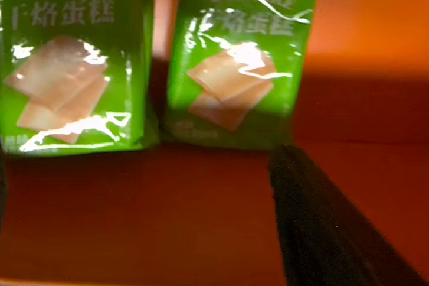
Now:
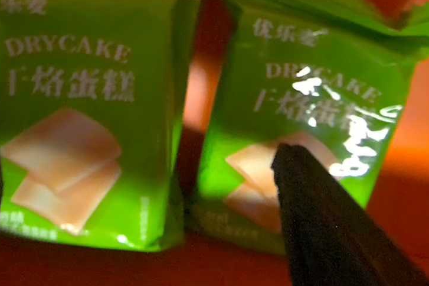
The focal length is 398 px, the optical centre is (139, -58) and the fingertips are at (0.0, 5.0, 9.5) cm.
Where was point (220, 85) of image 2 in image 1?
[178, 13]
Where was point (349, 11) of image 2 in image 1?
out of view
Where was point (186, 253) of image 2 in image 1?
[162, 153]
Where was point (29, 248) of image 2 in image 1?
[34, 165]
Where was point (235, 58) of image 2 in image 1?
out of view
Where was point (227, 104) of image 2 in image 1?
[184, 28]
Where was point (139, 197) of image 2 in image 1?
[123, 102]
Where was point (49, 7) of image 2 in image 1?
out of view
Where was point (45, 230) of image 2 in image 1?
[47, 145]
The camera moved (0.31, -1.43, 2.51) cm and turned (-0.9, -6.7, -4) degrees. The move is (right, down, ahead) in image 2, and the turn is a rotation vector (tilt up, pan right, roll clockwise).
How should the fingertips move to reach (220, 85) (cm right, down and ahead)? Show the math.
Same point in image 1: (178, 13)
Lens distortion: small
Without the rotation = (178, 13) rotated by (0.9, 6.7, 4) degrees = (221, 12)
Shift in y = 12 - 85 = -73 px
Pixels from centre = 12 - (-58) = 70 px
Depth = (focal length × move down - pixels from centre × move ahead) / shift = (398 × (-1.43) - 70 × 2.51) / (-73) = (-569.14 - 175.7) / (-73) = -744.84 / (-73) = 10.2 cm
Right of the camera ≈ 2.1 cm
Down from the camera ≈ 3.4 cm
Offset = (right, down, depth) - fingertips = (2.1, 3.4, 10.2) - (0.0, 5.0, 9.5) = (2.1, -1.6, 0.7) cm
Between the fingers? maybe
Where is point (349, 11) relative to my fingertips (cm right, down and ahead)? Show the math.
Same point in image 1: out of view, so can't triangulate
Estimated depth ≈ 9.3 cm
Right of the camera = (x - centre x) × depth / focal length = (349 - 139) × 9.3 / 398 = 4.9 cm
Down from the camera = (y - centre y) × depth / focal length = (11 - (-58)) × 9.3 / 398 = 1.6 cm
Offset = (right, down, depth) - fingertips = (4.9, 1.6, 9.3) - (0.0, 5.0, 9.5) = (4.9, -3.4, -0.2) cm
Between the fingers? no
